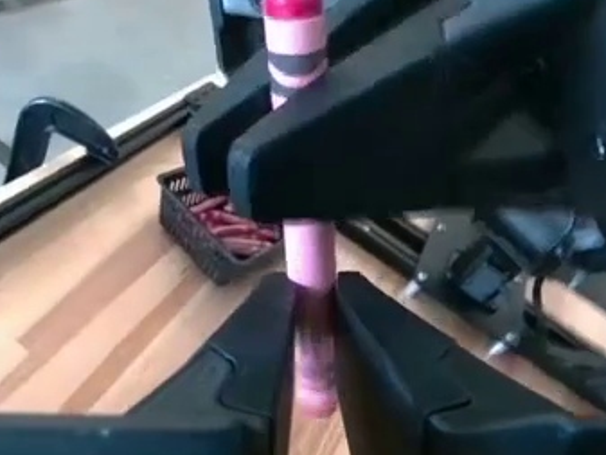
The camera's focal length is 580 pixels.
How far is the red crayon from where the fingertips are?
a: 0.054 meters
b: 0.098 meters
a

